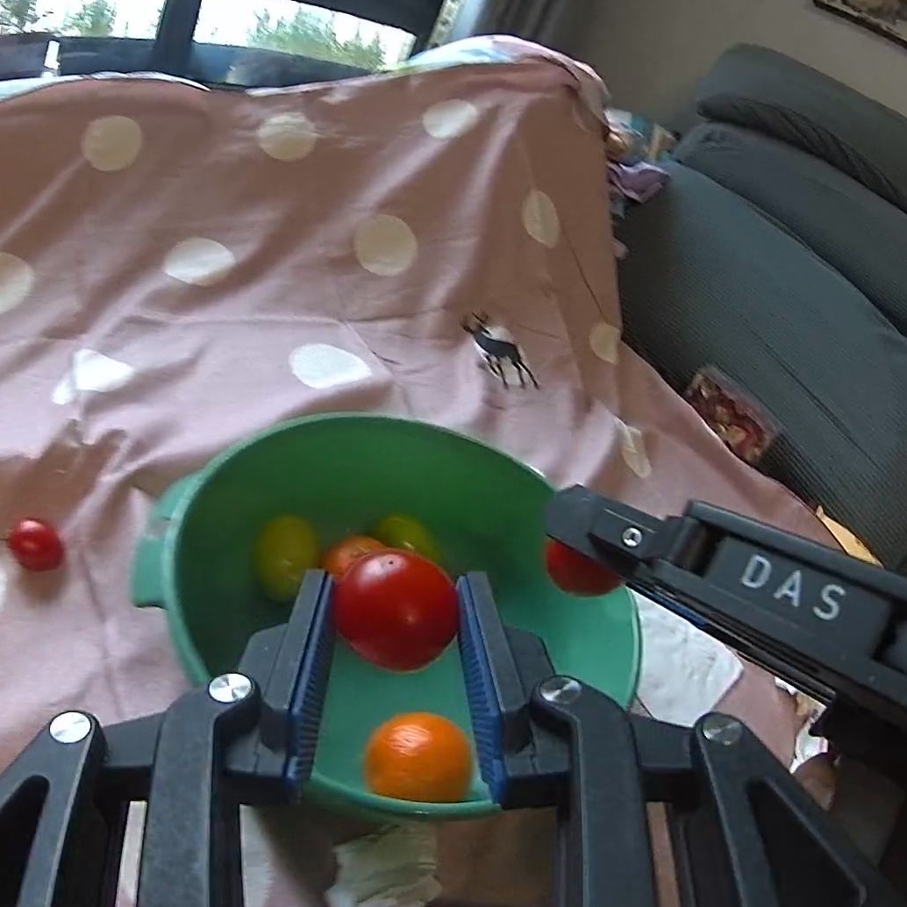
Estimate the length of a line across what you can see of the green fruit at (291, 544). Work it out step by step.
Actual size ≈ 4.0 cm
Edges: (261, 585), (308, 523)
Size in the image = √((308 − 261)² + (585 − 523)²) = 78 px
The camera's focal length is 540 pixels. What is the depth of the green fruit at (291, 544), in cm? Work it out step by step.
Distance from the camera = focal length × actual size ÷ size in the image = 540 × 4.0 ÷ 78 = 27.7 cm
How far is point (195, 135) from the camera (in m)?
0.48
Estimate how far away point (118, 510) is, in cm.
24.6
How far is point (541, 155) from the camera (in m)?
0.55
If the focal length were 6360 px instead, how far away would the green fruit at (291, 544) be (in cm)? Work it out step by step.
Distance from the camera = focal length × actual size ÷ size in the image = 6360 × 4.0 ÷ 78 = 326.2 cm
